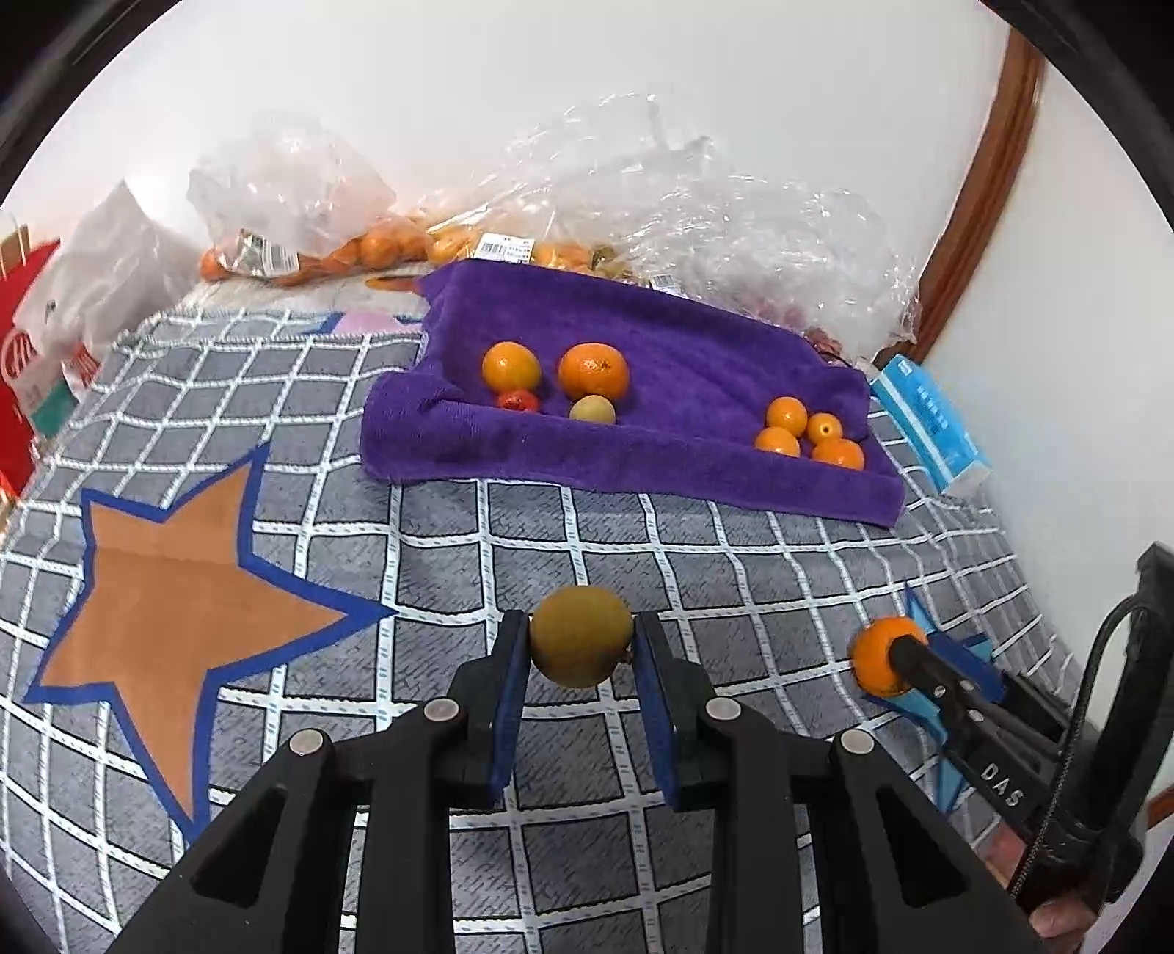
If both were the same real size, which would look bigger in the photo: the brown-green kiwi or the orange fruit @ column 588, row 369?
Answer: The brown-green kiwi.
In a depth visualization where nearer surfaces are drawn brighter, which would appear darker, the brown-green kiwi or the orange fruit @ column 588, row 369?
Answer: The orange fruit.
